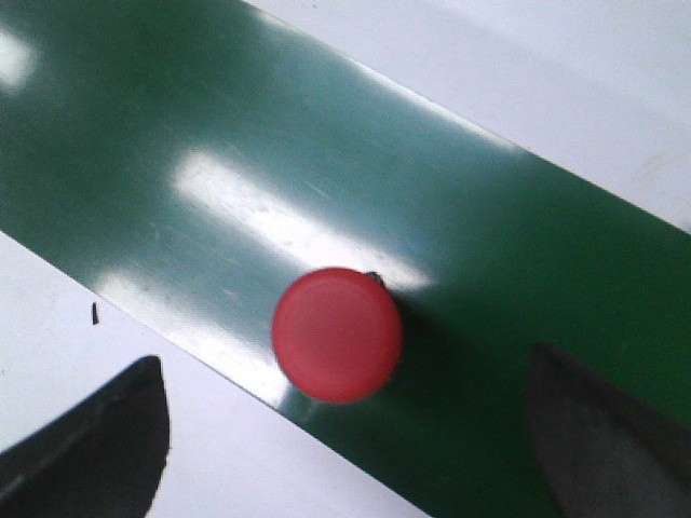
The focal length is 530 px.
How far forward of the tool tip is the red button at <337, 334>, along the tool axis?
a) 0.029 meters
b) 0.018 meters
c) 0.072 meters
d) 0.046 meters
a)
